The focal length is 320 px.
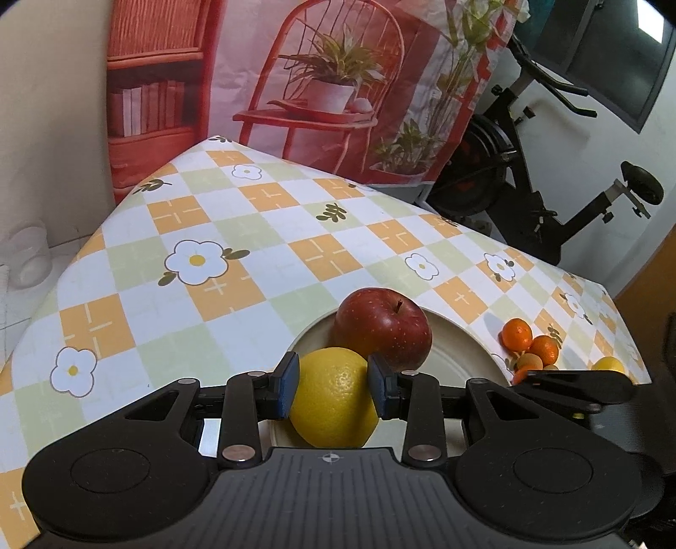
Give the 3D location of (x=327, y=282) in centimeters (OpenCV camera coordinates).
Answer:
(-0.4, -0.2, 28.9)

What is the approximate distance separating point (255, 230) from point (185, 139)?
43.0 centimetres

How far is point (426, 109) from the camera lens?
0.936 m

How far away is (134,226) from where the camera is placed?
0.864ft

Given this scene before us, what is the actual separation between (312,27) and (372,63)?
0.731 ft

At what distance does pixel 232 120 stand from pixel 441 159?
923 millimetres

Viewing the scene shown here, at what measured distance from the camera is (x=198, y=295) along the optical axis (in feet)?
0.774

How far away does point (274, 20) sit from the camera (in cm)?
46.8

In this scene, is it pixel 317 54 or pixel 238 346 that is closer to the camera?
pixel 238 346

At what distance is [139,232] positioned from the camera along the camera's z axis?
26.1cm

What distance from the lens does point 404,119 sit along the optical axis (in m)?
0.923

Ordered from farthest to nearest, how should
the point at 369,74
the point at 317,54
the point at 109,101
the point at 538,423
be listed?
the point at 369,74 > the point at 317,54 > the point at 109,101 > the point at 538,423

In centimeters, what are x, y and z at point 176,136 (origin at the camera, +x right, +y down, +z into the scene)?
(-32.2, -31.0, 55.0)

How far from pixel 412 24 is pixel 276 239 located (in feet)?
2.597

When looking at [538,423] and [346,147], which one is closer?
[538,423]

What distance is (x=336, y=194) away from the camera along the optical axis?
40.8cm

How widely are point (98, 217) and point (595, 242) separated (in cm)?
200.8

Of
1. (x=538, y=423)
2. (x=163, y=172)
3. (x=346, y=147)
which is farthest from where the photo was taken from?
(x=346, y=147)

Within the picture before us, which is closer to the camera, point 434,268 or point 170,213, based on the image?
point 170,213

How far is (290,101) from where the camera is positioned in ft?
2.171

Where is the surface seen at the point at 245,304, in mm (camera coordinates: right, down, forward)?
(-68, 15, 245)

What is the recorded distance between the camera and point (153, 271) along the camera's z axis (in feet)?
0.778

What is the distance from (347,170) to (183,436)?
98.5 cm
